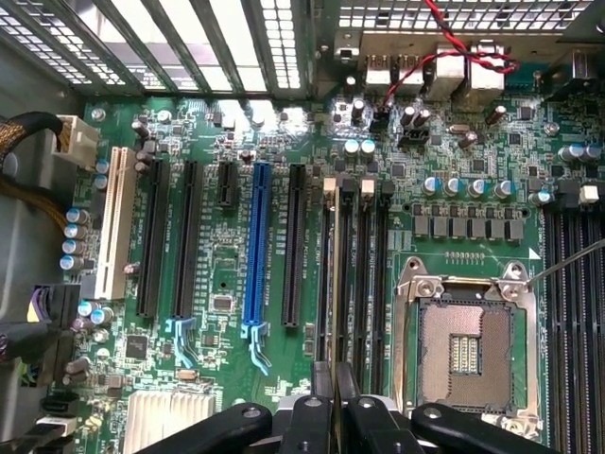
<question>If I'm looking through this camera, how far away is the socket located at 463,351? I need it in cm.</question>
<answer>About 20.2 cm.</answer>
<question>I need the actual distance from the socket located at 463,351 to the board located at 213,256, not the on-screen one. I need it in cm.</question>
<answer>About 15.0 cm.</answer>
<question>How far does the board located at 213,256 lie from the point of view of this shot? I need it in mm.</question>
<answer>About 216 mm.</answer>
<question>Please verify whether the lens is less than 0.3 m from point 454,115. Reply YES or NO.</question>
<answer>YES.</answer>
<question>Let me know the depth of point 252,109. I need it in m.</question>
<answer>About 0.227 m.</answer>
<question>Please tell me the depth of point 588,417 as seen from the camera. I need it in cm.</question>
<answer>About 19.4 cm.</answer>
